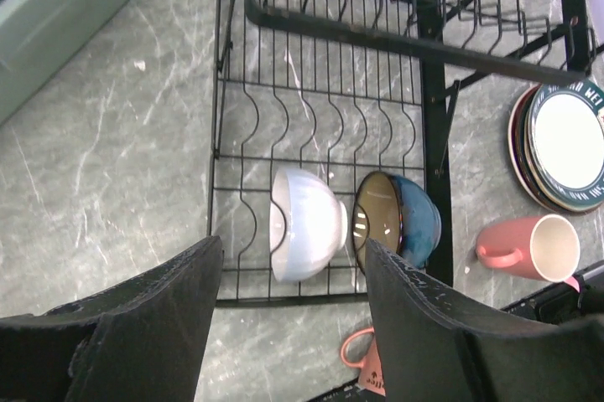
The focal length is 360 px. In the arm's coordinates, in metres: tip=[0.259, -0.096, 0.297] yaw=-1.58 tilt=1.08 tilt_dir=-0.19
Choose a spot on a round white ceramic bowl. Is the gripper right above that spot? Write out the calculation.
Round white ceramic bowl: at (307, 213)
Going straight down, the gripper lands at: (224, 254)
Offset right in the picture ≈ 0.060 m
Offset up in the picture ≈ 0.037 m
Picture right, in the arm's axes = (cos(yaw), sin(yaw)) = (cos(-1.58), sin(-1.58)) = (-0.009, -1.000)
Picture up, in the arm's axes = (-sin(yaw), cos(yaw)) = (1.000, -0.009)
Move = offset right × picture right + offset up × picture up = 0.060 × (-0.009, -1.000) + 0.037 × (1.000, -0.009) = (0.036, -0.060) m
Goal = tip + move = (0.259, -0.096) + (0.036, -0.060) = (0.295, -0.156) m
Length of the move = √(0.036² + (-0.060)²) = 0.070 m
Lined up (within 0.02 m)? 0.070 ≥ 0.02, so no
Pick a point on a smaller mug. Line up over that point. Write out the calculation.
Smaller mug: at (369, 363)
Going straight down, the gripper lands at: (224, 254)
Offset right in the picture ≈ 0.168 m
Offset up in the picture ≈ -0.124 m
Picture right, in the arm's axes = (cos(yaw), sin(yaw)) = (cos(-1.58), sin(-1.58)) = (-0.009, -1.000)
Picture up, in the arm's axes = (-sin(yaw), cos(yaw)) = (1.000, -0.009)
Move = offset right × picture right + offset up × picture up = 0.168 × (-0.009, -1.000) + (-0.124) × (1.000, -0.009) = (-0.126, -0.167) m
Goal = tip + move = (0.259, -0.096) + (-0.126, -0.167) = (0.133, -0.263) m
Length of the move = √((-0.126)² + (-0.167)²) = 0.209 m
Lined up before the move (within 0.02 m)? 0.209 ≥ 0.02, so no
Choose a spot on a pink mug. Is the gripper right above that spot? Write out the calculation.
Pink mug: at (527, 246)
Going straight down, the gripper lands at: (224, 254)
Offset right in the picture ≈ 0.346 m
Offset up in the picture ≈ 0.013 m
Picture right, in the arm's axes = (cos(yaw), sin(yaw)) = (cos(-1.58), sin(-1.58)) = (-0.009, -1.000)
Picture up, in the arm's axes = (-sin(yaw), cos(yaw)) = (1.000, -0.009)
Move = offset right × picture right + offset up × picture up = 0.346 × (-0.009, -1.000) + 0.013 × (1.000, -0.009) = (0.010, -0.346) m
Goal = tip + move = (0.259, -0.096) + (0.010, -0.346) = (0.269, -0.442) m
Length of the move = √(0.010² + (-0.346)²) = 0.346 m
Lined up (within 0.02 m)? 0.346 ≥ 0.02, so no
